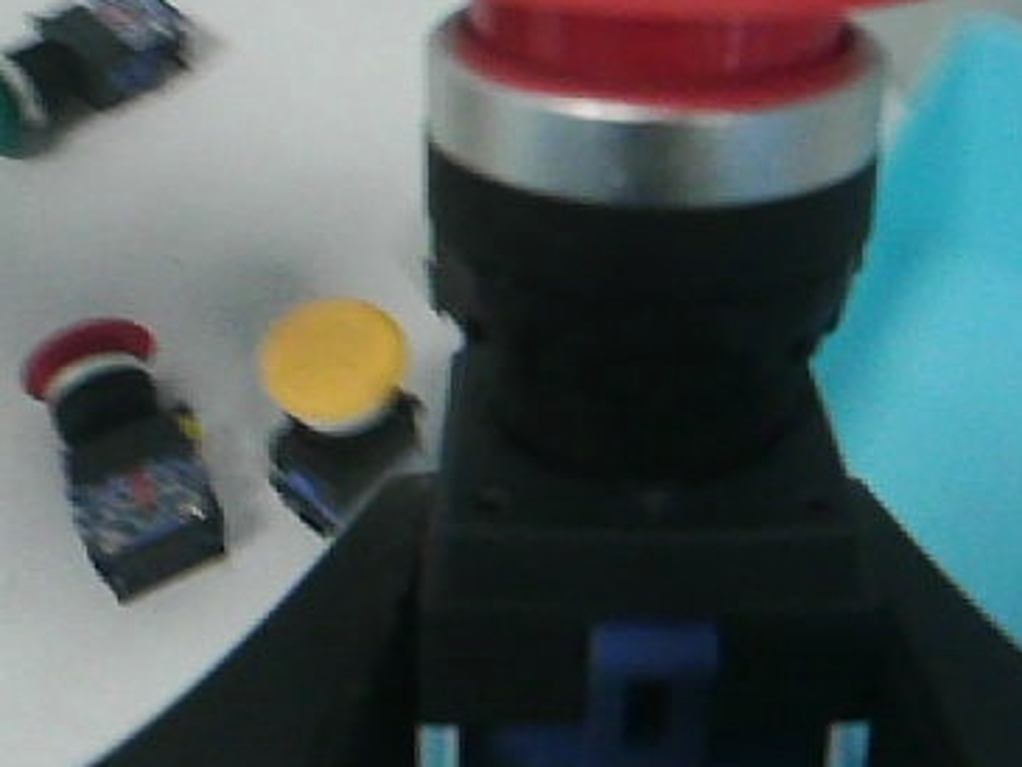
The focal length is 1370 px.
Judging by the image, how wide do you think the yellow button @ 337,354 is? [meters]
Probably around 0.039 m.
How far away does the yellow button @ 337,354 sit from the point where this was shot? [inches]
Somewhere near 14.8 in.
